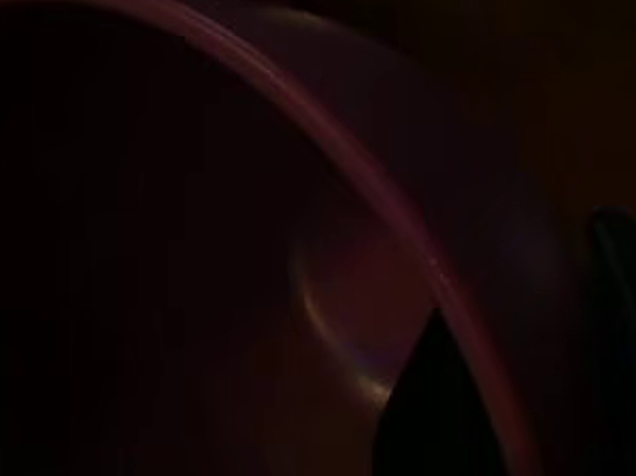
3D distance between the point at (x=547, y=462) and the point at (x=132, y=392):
8.5 cm
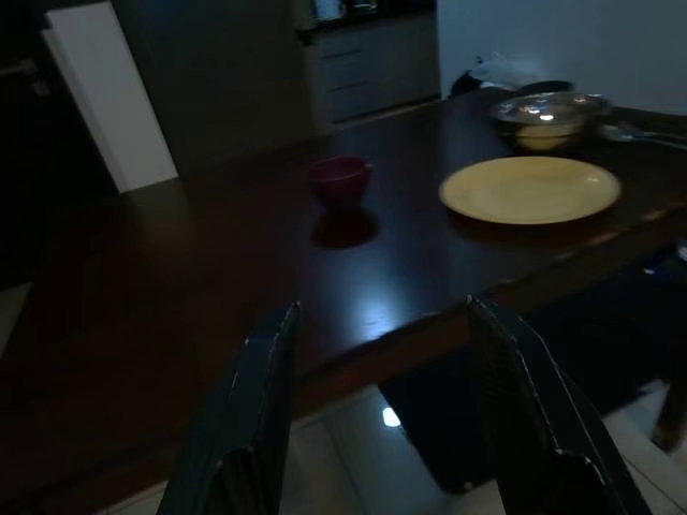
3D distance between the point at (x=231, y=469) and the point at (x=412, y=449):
99.8 cm
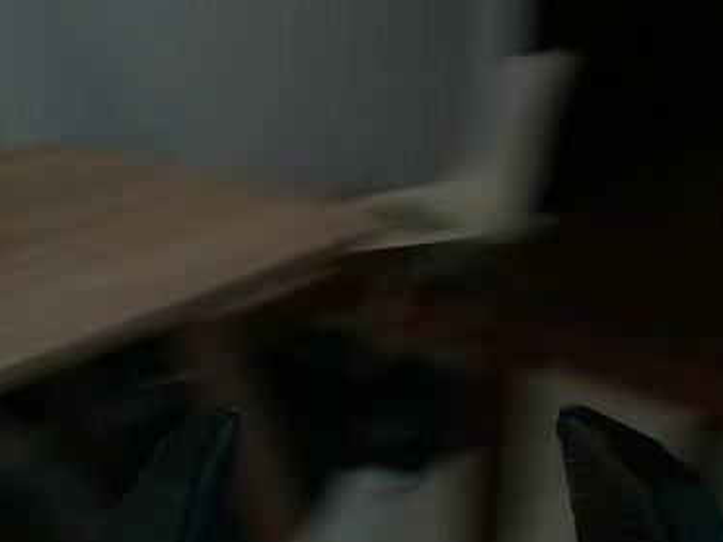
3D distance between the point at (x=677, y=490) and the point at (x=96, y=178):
85.9 cm
